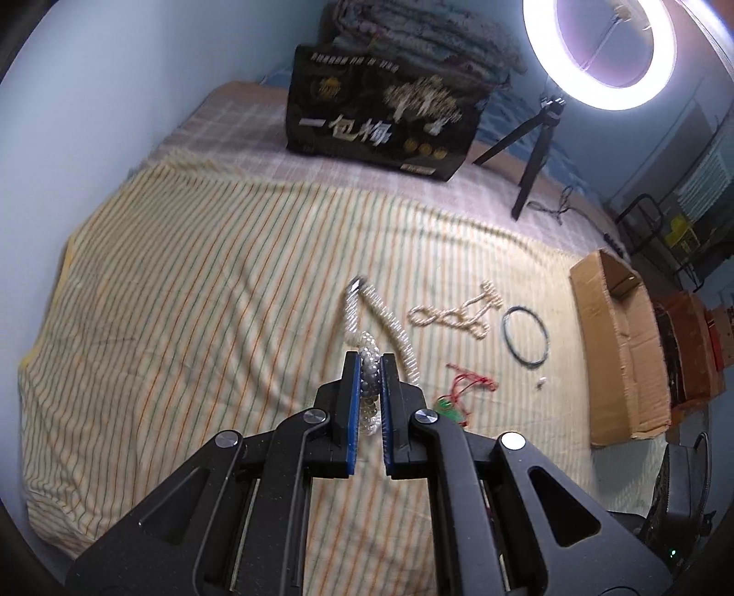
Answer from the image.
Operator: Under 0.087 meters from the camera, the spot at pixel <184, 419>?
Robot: no
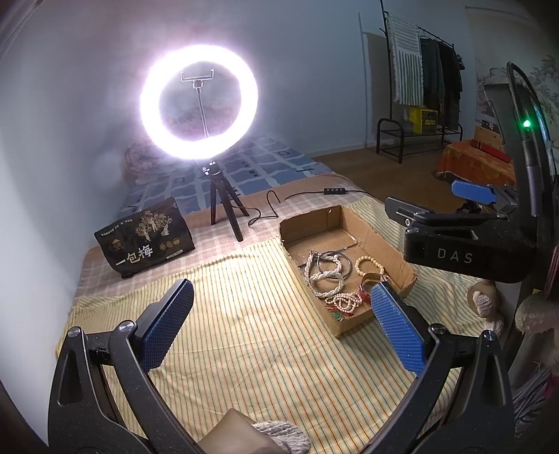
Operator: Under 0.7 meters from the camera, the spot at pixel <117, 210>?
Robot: no
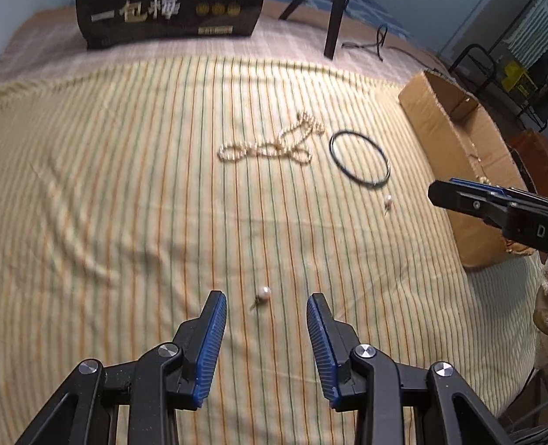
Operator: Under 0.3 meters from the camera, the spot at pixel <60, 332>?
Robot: yes
